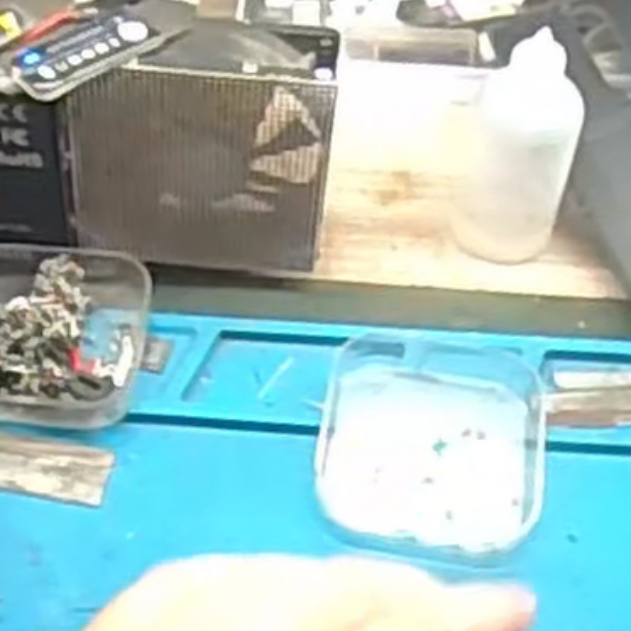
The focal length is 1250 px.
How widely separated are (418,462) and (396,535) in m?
0.023

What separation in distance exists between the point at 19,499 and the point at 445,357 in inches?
5.46

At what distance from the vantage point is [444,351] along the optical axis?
1.309 feet

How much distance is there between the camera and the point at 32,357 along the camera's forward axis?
37.3 cm

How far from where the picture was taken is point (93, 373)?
0.381 m

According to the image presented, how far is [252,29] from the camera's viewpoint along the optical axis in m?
0.374

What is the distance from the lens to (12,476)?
1.194 feet

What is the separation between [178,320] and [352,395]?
65mm

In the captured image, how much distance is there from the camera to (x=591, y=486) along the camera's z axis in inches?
14.85

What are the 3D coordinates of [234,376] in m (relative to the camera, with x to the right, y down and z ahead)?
(-0.026, 0.019, 0.394)

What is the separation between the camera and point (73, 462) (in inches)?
14.50

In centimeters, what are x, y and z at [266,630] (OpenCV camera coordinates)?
(-1.0, 6.3, 25.2)

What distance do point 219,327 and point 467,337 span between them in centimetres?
7.9

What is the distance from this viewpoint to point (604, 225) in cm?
42.5

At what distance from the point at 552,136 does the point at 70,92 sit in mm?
158

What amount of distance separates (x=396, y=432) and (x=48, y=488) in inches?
4.11

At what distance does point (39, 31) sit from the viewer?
0.365m

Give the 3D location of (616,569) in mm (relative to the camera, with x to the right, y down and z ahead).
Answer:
(83, 70, 359)
